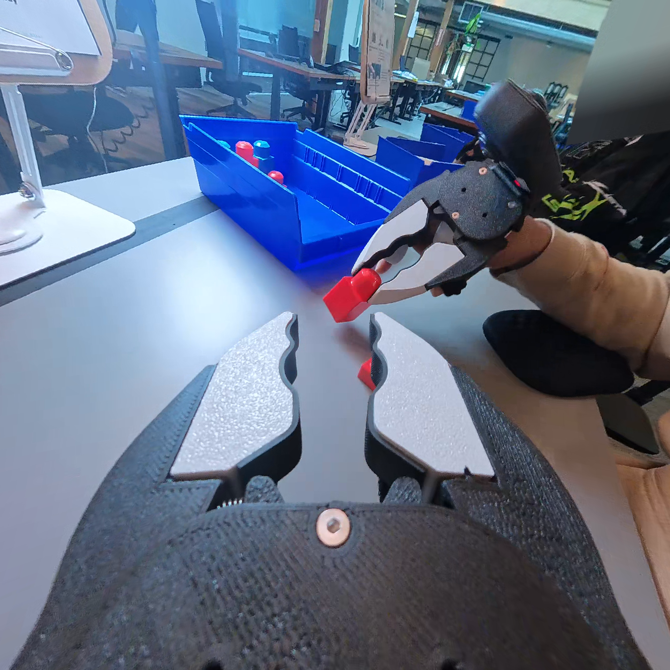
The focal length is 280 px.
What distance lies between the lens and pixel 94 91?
1.601 metres

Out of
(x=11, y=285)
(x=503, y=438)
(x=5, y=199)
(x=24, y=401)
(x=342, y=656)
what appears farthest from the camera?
(x=5, y=199)

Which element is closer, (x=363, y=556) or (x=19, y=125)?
(x=363, y=556)

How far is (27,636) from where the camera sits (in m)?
0.131

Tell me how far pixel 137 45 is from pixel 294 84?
94.21 inches

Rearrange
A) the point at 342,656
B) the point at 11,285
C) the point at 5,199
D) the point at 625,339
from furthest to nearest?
the point at 5,199, the point at 625,339, the point at 11,285, the point at 342,656

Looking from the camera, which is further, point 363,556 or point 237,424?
point 237,424

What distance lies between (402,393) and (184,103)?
5.058 metres

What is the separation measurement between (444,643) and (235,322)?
0.935 ft

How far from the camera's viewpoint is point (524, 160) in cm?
17.6

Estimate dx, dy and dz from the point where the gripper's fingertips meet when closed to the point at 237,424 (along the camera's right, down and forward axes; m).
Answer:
(-0.025, 0.032, -0.071)

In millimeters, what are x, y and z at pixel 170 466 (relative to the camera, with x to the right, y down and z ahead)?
(-37, 30, 63)

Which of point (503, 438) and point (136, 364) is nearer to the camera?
point (503, 438)

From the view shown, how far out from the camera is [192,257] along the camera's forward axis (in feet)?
1.153

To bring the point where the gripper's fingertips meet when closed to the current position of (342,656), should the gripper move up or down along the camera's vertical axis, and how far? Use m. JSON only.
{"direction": "down", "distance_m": 0.051}

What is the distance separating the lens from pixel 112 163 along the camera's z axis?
2.028 meters

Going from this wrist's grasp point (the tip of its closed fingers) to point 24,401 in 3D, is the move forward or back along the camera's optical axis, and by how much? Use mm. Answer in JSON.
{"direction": "forward", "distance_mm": 55}

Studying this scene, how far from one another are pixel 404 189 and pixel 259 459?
451 mm

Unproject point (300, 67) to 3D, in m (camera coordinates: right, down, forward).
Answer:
(-0.314, -2.418, 2.541)

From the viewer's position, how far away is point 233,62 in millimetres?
3163

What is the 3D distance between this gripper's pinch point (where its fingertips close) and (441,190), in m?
0.186

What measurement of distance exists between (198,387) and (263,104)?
517.3cm

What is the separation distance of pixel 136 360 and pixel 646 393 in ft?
2.810

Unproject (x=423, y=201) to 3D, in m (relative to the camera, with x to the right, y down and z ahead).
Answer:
(0.082, -0.124, 0.260)

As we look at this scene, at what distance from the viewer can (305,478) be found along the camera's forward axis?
7.94 inches

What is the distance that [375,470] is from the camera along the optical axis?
0.077 metres

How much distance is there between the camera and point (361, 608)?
0.041 m
